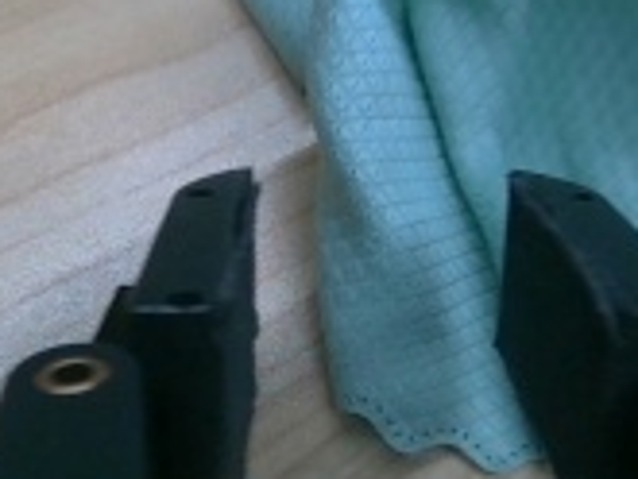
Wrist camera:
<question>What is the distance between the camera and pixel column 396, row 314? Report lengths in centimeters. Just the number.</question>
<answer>10.0</answer>
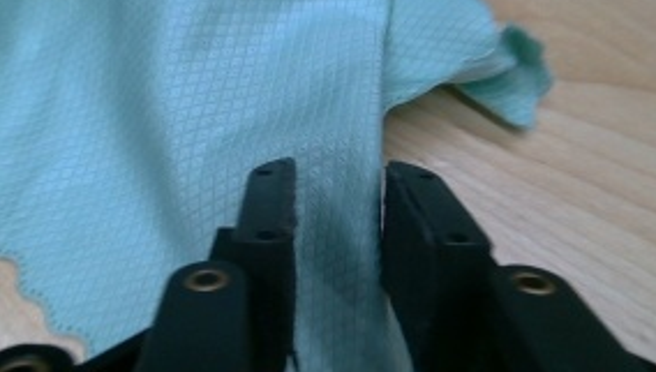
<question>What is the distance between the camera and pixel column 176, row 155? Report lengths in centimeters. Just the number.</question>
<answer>11.3</answer>
